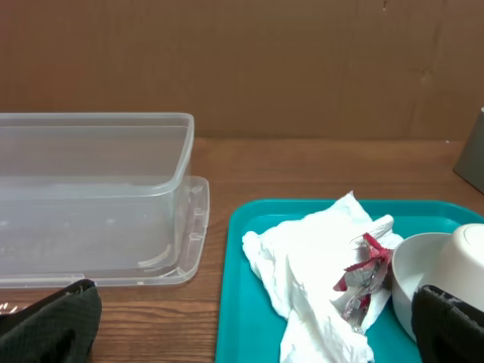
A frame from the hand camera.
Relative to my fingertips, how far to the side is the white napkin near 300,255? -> Maybe 1.6 inches to the right.
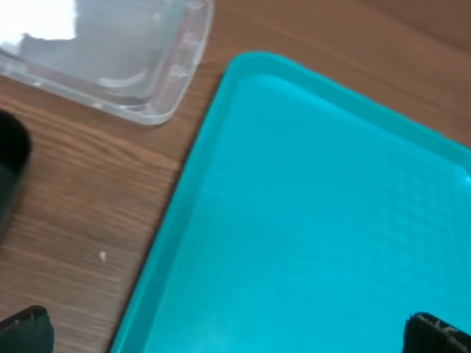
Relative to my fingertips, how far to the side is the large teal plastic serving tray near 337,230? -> Maybe 3.3 inches to the right.
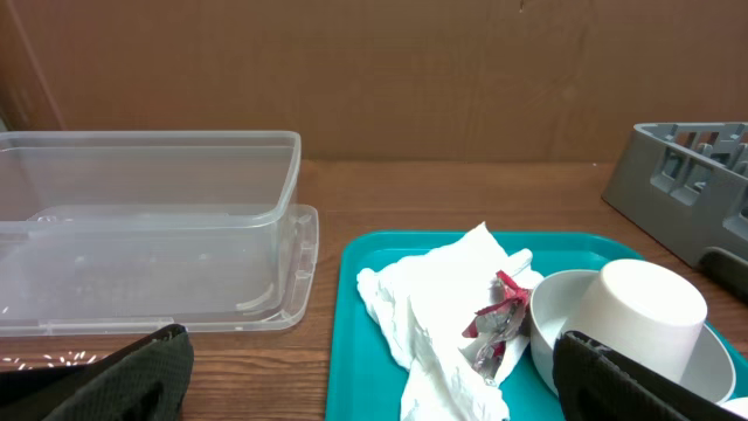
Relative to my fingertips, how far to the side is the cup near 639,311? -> Maybe 6.0 inches to the right.
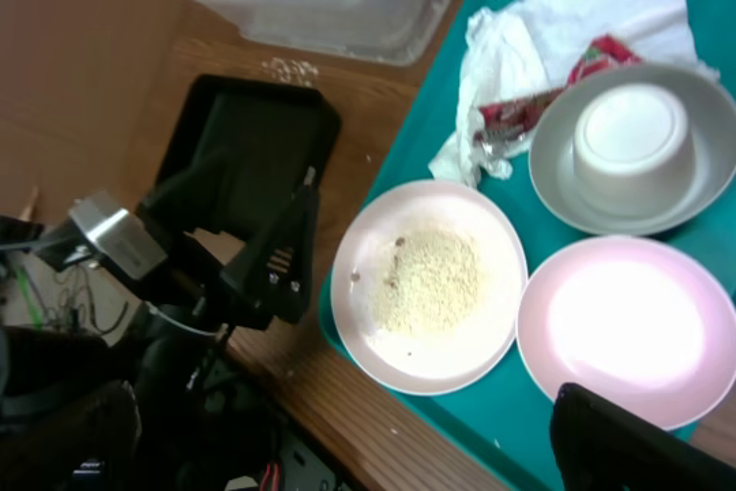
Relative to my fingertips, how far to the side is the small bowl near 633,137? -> Maybe 6.5 inches to the right.
